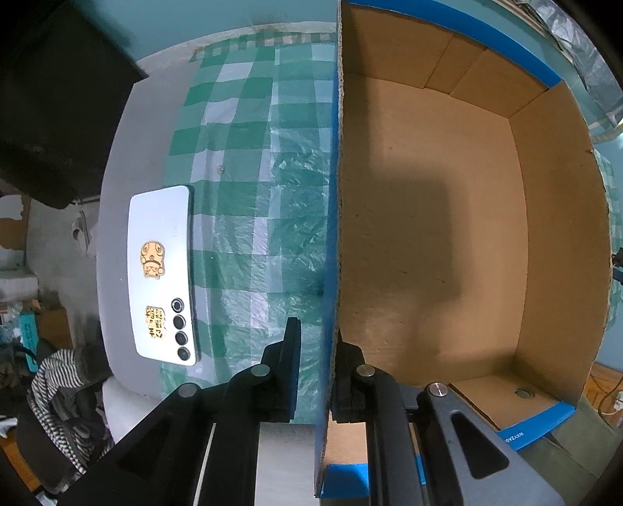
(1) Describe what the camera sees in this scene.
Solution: A black gripper reaches in from the bottom of the view, above a table with a checkered plastic cover. A white phone lies face down on the left, and a large open cardboard box with blue outer edges takes up the right. Some cluttered belongings, including a striped cloth, are visible at the lower left.
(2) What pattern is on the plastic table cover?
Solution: Green and white checks
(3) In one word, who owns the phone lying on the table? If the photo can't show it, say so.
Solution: Unknown
(4) From this vantage point, how far off is the white phone at pixel (x=162, y=273)?
Solution: 178 mm
(5) Estimate the real-world distance between the white phone at pixel (x=162, y=273) and the empty cardboard box at pixel (x=435, y=218).
Solution: 236 mm
(6) Give me the range from the camera to the surface at (x=223, y=120).
Solution: 182 mm
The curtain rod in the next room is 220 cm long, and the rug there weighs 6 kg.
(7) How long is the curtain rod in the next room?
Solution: The curtain rod is 220 cm long.
